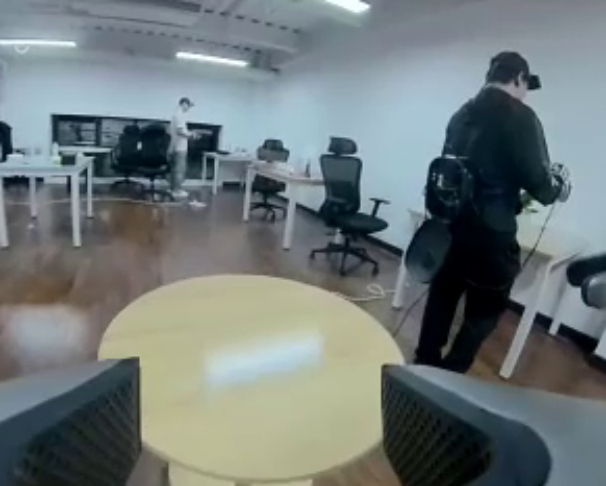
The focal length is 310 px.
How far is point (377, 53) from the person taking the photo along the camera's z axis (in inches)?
129.31

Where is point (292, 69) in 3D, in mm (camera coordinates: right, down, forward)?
(-127, -2926, 4858)

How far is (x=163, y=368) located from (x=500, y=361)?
2050 mm

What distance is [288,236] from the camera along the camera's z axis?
10.576 ft

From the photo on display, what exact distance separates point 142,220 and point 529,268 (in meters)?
3.93

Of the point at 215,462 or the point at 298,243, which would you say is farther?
the point at 298,243

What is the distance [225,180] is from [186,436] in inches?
238.99

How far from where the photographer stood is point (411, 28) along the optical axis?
9.246 ft

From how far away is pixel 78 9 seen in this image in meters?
2.66

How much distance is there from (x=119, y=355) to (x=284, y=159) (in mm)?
4154

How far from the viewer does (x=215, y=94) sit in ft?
17.25

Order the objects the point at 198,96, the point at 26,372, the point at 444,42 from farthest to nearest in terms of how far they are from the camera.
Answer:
the point at 198,96 → the point at 444,42 → the point at 26,372

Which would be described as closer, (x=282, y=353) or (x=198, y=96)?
(x=282, y=353)

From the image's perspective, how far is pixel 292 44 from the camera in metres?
4.39

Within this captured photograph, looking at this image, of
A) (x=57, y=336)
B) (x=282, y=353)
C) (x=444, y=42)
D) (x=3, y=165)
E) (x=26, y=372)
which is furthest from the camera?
(x=444, y=42)

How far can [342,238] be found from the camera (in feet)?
11.80

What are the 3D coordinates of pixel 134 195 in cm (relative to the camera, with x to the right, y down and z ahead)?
(-269.1, -73.3, 455.0)

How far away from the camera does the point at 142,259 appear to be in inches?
95.91

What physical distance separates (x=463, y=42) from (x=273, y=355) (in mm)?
3113

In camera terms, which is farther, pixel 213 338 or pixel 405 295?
pixel 405 295

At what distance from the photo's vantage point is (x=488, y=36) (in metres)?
2.20

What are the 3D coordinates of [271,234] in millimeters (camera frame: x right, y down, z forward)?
(-363, -95, 3669)

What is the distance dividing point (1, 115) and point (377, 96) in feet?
19.20
